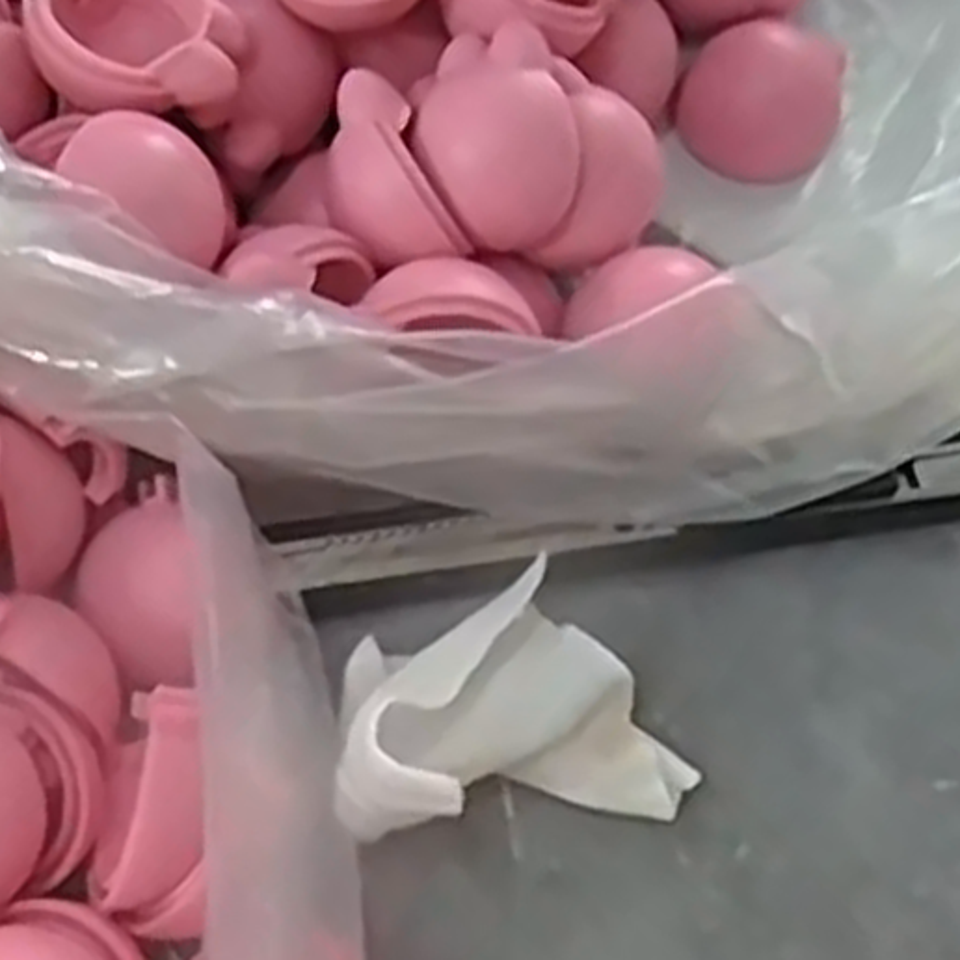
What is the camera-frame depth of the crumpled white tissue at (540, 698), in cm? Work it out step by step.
Edge pixels: (336, 774), (700, 774)
Actual size across the view ≈ 5.2 cm
Size in pixels = 700 - 336 = 364 px
Focal length ≈ 1490 px
Distance = focal length * actual size / size in pixels = 1490 * 5.2 / 364 = 21.3 cm
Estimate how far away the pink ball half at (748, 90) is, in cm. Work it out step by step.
Edge pixels: (675, 103), (841, 102)
Actual size across the view ≈ 3.0 cm
Size in pixels = sqrt((841 - 675)^2 + (103 - 102)^2) = 166 px
Distance = focal length * actual size / size in pixels = 1490 * 3.0 / 166 = 26.9 cm
